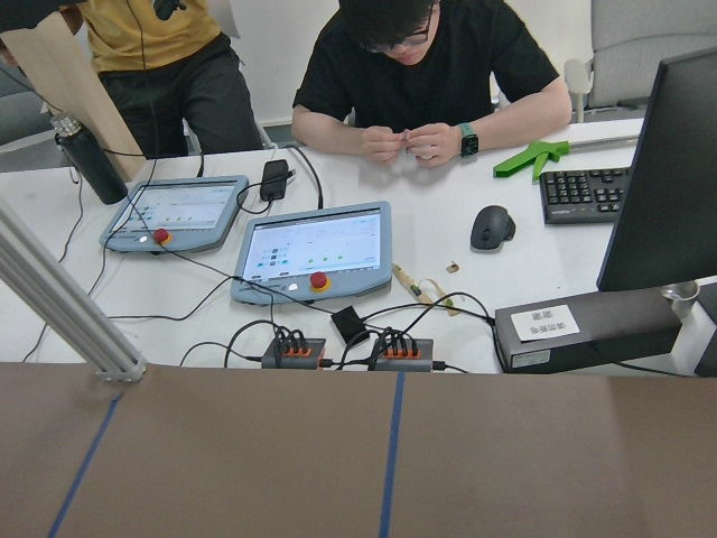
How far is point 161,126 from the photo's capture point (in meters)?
1.56

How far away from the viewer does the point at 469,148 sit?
1.08 m

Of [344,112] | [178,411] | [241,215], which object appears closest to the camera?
[178,411]

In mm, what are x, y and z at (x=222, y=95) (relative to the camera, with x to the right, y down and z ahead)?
(-392, -489, 1478)

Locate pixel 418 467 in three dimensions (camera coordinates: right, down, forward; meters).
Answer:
(0.066, 0.225, 0.581)

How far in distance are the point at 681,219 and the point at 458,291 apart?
36.9 cm

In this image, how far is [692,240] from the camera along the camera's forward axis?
582 millimetres

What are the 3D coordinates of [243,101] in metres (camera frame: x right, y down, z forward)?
(-0.340, -0.485, 1.516)

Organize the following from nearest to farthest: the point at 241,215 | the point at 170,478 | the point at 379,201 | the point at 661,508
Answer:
the point at 661,508
the point at 170,478
the point at 379,201
the point at 241,215

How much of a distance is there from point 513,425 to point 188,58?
1.38m

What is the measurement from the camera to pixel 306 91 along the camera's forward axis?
4.054 ft

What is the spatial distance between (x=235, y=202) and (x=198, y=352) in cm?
36.6

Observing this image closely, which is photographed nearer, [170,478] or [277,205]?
[170,478]

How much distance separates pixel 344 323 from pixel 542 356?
315mm

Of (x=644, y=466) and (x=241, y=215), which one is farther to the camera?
(x=241, y=215)

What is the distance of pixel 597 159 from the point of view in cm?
102.1

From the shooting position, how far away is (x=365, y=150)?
3.612 ft

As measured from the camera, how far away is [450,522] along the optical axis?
21.09 inches

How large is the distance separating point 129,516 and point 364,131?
84.0cm

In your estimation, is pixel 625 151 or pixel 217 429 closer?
pixel 217 429

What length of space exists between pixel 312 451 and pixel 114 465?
0.848 feet

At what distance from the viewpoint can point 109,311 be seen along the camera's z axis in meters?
1.01

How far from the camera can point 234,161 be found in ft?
4.17
